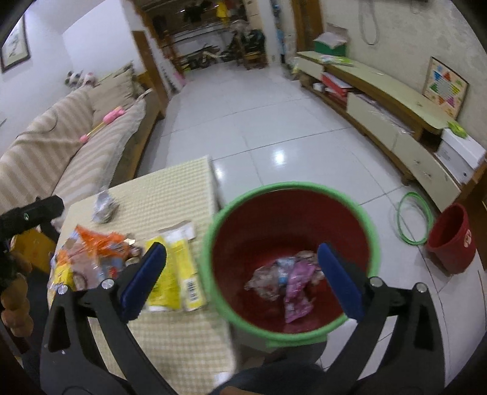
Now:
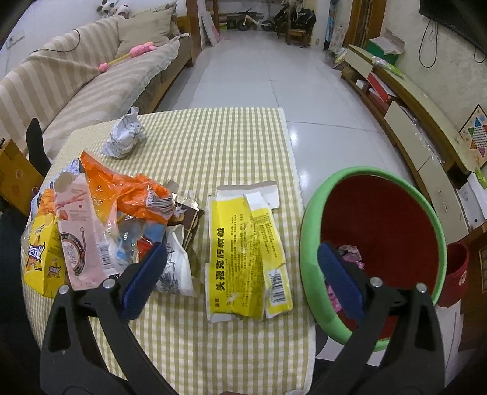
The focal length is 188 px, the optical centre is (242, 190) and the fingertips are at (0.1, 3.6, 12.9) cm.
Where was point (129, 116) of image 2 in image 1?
[102, 193]
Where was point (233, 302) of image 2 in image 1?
[162, 300]
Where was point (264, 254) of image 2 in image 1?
[180, 270]
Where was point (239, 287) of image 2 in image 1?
[165, 290]
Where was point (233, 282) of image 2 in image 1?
[163, 288]
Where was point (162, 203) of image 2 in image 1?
[117, 246]
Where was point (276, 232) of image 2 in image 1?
[189, 255]
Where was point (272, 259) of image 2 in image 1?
[185, 272]
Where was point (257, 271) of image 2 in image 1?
[176, 281]
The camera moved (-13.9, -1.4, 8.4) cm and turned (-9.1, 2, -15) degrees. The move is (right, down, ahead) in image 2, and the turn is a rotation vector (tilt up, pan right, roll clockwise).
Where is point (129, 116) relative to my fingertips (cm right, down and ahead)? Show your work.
Same point in image 1: (102, 193)
Lens distortion: too large to triangulate
Depth: about 23.9 cm
Right of the camera: about -17.8 cm
Down from the camera: about -11.7 cm
Offset = (right, down, depth) - fingertips = (-17.8, -11.7, 23.9) - (0.1, 3.6, 12.9) = (-17.9, -15.3, 11.0) cm
Between the fingers? no
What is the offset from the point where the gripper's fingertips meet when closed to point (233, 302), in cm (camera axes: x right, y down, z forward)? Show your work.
Same point in image 1: (162, 300)
Lens distortion: too large to triangulate
Depth: about 13.8 cm
Right of the camera: about -0.8 cm
Down from the camera: about 9.4 cm
Offset = (right, down, depth) - fingertips = (-0.8, 9.4, 13.8) - (0.1, 3.6, 12.9) = (-0.9, 5.8, 0.9) cm
Between the fingers? no
